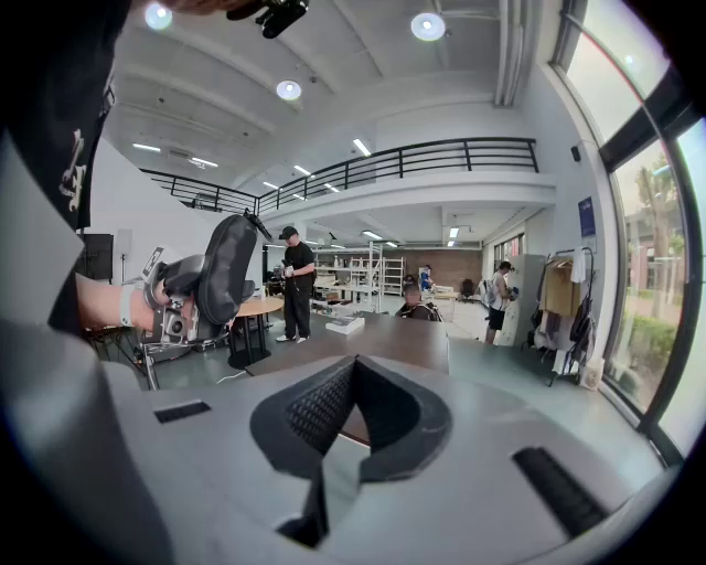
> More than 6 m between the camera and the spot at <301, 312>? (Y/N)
N
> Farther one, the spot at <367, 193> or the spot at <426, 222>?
The spot at <426, 222>
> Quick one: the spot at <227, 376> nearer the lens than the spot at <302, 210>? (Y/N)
Y
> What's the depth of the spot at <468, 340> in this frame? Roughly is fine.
3.0 m
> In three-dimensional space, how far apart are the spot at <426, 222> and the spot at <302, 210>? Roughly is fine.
3.5 m
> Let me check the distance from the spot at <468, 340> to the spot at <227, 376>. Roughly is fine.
4.1 m
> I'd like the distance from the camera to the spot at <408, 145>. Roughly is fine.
2.9 m
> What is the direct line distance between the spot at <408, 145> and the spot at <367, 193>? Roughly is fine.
1.5 m
